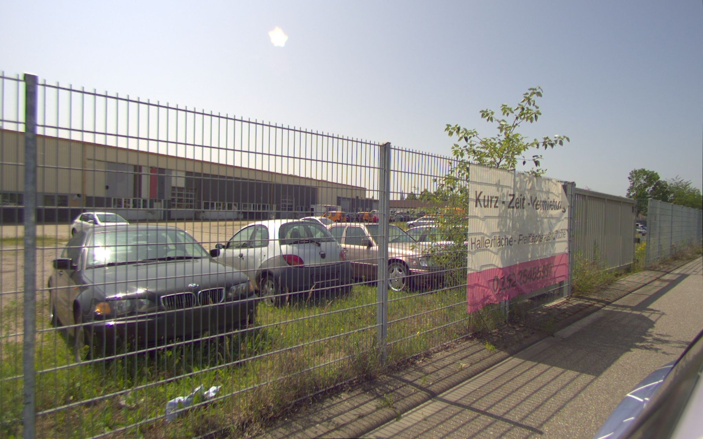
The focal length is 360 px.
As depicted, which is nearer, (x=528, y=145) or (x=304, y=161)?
(x=304, y=161)

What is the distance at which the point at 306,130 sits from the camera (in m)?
2.83

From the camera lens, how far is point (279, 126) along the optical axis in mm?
2678

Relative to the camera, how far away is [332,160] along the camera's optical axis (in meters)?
2.95

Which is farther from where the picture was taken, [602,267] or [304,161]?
[602,267]

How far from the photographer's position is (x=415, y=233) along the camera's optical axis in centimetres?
367

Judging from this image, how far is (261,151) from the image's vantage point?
2.58 meters

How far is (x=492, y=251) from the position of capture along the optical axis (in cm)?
468

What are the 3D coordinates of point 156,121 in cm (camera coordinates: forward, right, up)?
(213, -112, 53)

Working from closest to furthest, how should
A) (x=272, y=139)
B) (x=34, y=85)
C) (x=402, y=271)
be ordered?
1. (x=34, y=85)
2. (x=272, y=139)
3. (x=402, y=271)

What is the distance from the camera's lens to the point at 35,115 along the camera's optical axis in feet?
5.80

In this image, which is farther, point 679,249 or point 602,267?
point 679,249

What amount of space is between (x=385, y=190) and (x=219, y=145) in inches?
59.0

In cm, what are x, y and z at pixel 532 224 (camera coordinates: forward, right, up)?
(540, 276, -14)

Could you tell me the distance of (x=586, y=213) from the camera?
26.2 feet

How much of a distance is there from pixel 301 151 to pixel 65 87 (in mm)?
1467

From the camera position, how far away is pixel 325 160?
2.91 metres

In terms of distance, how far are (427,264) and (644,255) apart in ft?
32.0

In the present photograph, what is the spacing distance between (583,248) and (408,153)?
6627 mm

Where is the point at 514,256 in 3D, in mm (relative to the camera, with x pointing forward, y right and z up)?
(5062, 2332, -554)

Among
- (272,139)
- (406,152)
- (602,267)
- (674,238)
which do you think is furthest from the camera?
(674,238)

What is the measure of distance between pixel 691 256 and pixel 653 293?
1004cm

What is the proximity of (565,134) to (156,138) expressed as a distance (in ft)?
17.8
